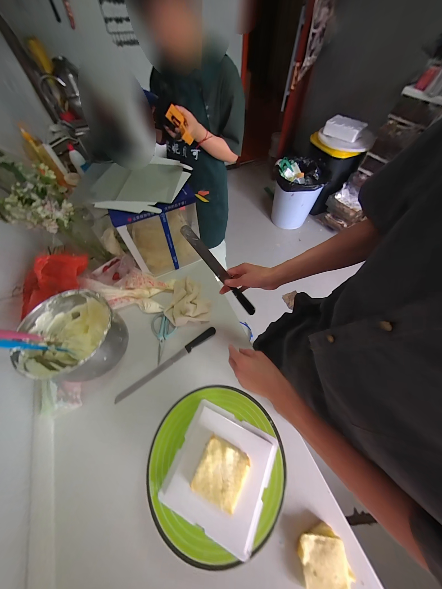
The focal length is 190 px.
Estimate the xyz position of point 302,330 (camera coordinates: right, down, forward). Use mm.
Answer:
(201, 89, 467)

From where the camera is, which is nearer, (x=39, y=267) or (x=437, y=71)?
(x=39, y=267)

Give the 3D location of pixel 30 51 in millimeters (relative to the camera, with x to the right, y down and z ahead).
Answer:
(-1293, -1654, 1294)

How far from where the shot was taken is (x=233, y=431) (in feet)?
1.389

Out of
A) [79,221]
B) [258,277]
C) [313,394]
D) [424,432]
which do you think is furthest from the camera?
[79,221]

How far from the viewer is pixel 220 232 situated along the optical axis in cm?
125.8

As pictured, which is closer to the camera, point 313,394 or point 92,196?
point 313,394

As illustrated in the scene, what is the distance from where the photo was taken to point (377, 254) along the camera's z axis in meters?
0.251

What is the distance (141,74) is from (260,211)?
147.5cm

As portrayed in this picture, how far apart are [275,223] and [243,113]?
4.733 ft

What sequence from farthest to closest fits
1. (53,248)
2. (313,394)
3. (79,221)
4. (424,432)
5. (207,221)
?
1. (207,221)
2. (53,248)
3. (79,221)
4. (313,394)
5. (424,432)

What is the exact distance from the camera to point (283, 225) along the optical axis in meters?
2.082

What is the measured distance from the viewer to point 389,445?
8.45 inches

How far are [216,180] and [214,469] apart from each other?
1093mm

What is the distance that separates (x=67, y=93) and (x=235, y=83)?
1543 millimetres

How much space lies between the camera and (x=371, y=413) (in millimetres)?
235

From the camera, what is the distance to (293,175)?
1837 mm

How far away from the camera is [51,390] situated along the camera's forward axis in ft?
1.761

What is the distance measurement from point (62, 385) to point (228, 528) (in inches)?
21.33

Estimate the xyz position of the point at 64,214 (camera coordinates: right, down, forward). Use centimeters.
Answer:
(-53.8, -27.5, 65.4)

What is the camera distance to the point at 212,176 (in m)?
0.943

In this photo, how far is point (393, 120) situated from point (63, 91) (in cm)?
243.8

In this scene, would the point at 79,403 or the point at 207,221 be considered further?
the point at 207,221
